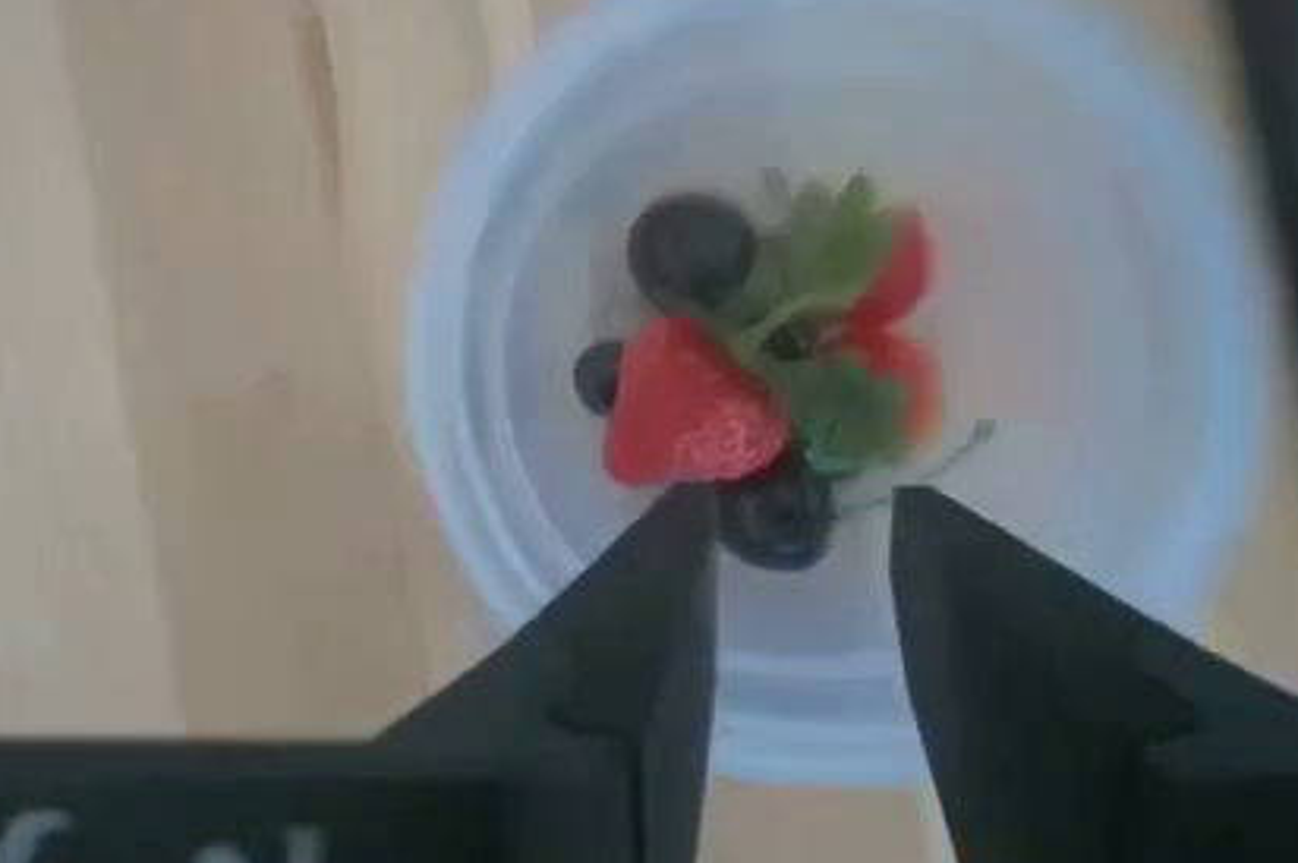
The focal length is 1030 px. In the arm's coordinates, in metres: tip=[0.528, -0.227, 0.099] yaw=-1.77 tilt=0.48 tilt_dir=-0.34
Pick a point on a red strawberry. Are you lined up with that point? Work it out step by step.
Red strawberry: at (700, 426)
Spot straight below the gripper: (702, 521)
Error right in the picture ≈ -0.004 m
Error up in the picture ≈ 0.016 m
Picture right, in the arm's axes = (cos(yaw), sin(yaw)) = (cos(-1.77), sin(-1.77)) = (-0.198, -0.980)
Picture up, in the arm's axes = (-sin(yaw), cos(yaw)) = (0.980, -0.198)
Move = error right * picture right + error up * picture up = -0.004 * (-0.198, -0.980) + 0.016 * (0.980, -0.198) = (0.016, 0.001) m
Target = tip + move = (0.528, -0.227) + (0.016, 0.001) = (0.544, -0.226) m
Length of the move = sqrt(0.016^2 + 0.001^2) = 0.016 m
Lined up (within 0.02 m)? 0.016 < 0.02, so yes
